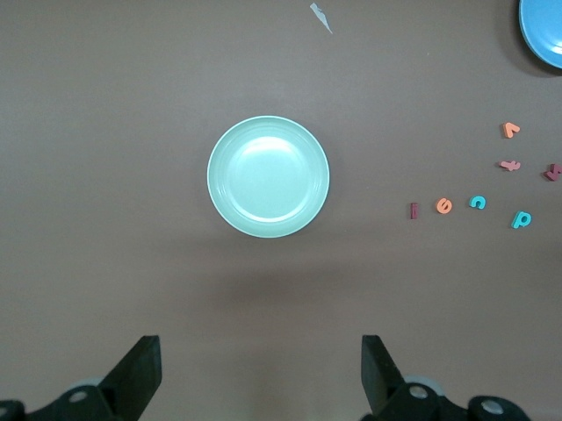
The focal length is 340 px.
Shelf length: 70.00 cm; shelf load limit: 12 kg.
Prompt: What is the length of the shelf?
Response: The shelf is 70.00 cm long.

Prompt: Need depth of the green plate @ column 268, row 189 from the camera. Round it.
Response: 57 centimeters

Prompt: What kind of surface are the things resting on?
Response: A plain, smooth grey-brown surface

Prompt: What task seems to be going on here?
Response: Possibly sorting or picking up small letters

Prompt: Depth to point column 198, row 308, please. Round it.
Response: 61 centimeters

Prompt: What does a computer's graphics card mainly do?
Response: It processes and produces the images shown on the screen.

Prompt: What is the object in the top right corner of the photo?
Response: It is a blue plate, only partly in view.

